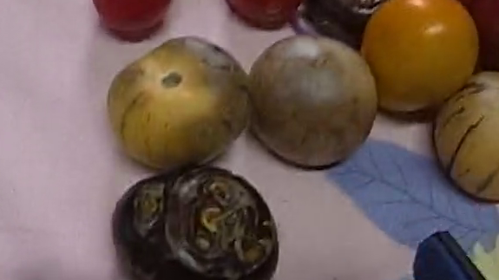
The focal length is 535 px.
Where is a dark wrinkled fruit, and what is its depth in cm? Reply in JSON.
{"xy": [196, 248], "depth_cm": 12.5}
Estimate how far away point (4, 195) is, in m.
0.153
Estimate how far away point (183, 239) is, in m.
0.127
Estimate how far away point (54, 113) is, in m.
0.172
